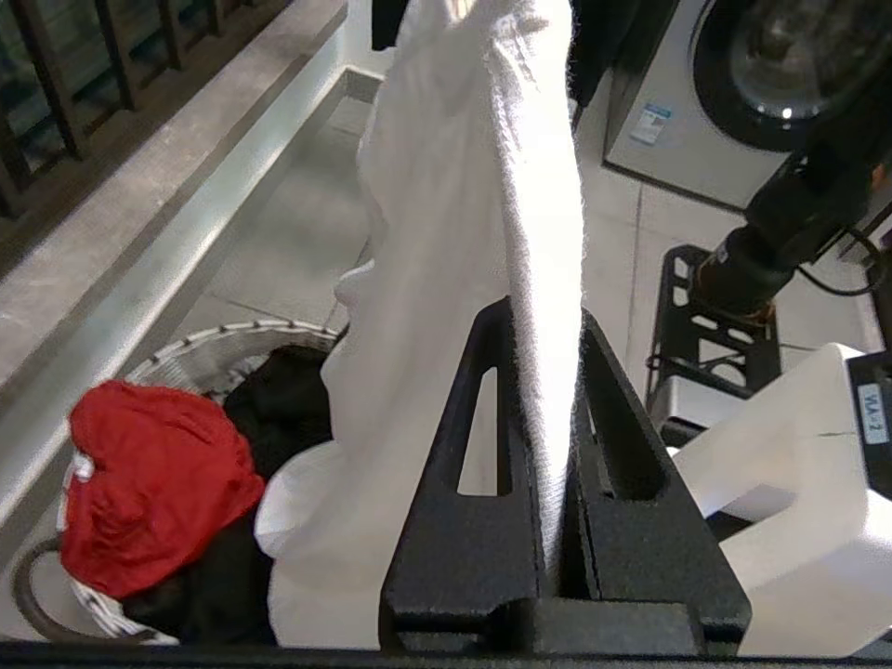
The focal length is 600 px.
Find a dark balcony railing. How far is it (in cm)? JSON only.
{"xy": [34, 85], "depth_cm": 75.9}
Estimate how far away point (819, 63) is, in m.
1.439
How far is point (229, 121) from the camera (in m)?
1.030
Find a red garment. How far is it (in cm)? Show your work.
Pixel: (175, 484)
Edges: (158, 582), (171, 389)
Size in the image = sqrt((171 - 158)**2 + (582 - 389)**2) = 193 px
Physical size ~ 18.3 cm
Distance = focal length * physical size / size in the image = 600 * 18.3 / 193 = 56.9 cm
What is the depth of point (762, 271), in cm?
64.7
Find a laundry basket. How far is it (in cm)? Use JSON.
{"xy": [191, 363], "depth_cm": 69.8}
